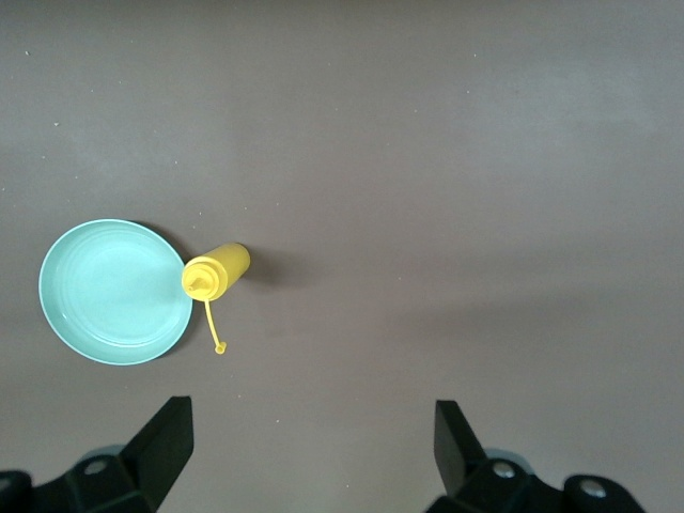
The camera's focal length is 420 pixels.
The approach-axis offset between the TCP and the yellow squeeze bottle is 0.260 m.
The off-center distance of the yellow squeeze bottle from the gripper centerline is 0.123 m left.
